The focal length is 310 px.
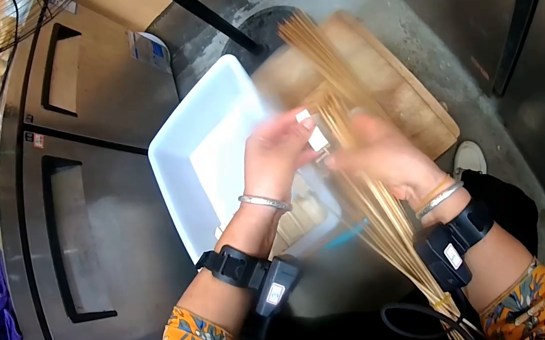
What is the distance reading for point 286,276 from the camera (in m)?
0.298

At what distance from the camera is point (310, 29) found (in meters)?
0.537

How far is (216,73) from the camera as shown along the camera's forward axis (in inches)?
20.72

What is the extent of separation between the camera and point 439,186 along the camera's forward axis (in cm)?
26.1

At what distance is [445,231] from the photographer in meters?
0.254

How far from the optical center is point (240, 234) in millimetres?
301

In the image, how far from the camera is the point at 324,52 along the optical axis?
514mm

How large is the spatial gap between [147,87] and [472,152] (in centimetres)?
99.3

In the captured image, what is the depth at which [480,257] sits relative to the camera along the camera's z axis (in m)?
0.238

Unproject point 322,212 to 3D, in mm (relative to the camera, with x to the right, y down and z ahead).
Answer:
(70, 60, 426)

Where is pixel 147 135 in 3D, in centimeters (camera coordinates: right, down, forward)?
(-33.9, -8.8, 77.4)

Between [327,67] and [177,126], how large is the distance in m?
0.304

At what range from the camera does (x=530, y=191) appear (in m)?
0.584

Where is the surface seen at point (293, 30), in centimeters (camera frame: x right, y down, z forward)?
(3.2, -26.9, 55.0)

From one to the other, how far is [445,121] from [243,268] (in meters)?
0.362

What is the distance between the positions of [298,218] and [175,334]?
0.798 ft

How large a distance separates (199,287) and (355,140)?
0.235 meters
